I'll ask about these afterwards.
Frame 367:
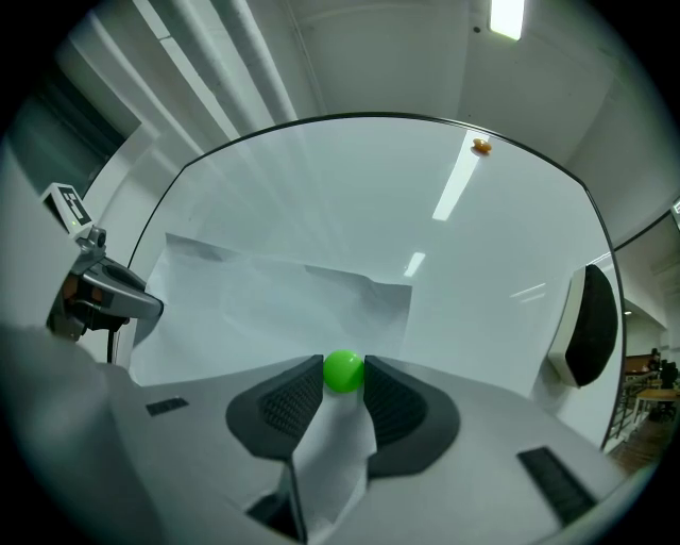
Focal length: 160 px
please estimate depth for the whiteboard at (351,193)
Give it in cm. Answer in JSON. {"estimate_cm": 16.1}
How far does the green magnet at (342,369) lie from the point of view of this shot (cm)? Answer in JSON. {"estimate_cm": 10.5}
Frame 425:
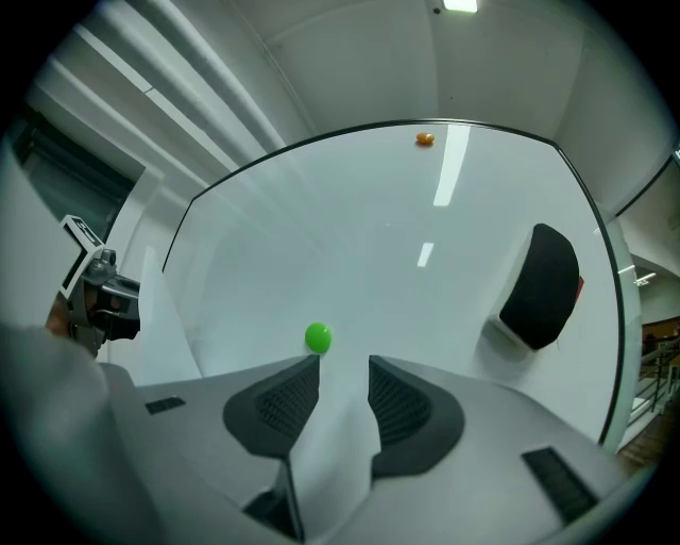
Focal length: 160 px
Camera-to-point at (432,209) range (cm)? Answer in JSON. {"estimate_cm": 16.3}
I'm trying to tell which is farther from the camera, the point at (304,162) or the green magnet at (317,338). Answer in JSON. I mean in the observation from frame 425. {"estimate": "point at (304,162)"}
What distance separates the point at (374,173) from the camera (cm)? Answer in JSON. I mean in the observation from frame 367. {"estimate_cm": 16.6}
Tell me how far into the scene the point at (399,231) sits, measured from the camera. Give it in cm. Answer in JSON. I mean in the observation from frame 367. {"estimate_cm": 13.5}
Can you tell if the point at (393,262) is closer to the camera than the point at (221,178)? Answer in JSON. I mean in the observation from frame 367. {"estimate": true}
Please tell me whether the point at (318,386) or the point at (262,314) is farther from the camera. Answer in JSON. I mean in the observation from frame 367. {"estimate": "point at (262,314)"}
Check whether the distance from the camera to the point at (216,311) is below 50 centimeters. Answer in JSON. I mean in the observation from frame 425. {"estimate": true}
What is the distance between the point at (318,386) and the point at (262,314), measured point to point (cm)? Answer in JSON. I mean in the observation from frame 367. {"estimate_cm": 7.7}
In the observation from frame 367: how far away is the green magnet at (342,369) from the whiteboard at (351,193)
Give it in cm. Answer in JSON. {"estimate_cm": 16.5}
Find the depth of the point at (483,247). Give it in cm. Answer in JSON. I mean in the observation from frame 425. {"estimate_cm": 13.3}
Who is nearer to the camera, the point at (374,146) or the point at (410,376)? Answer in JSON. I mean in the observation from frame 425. {"estimate": "point at (410,376)"}
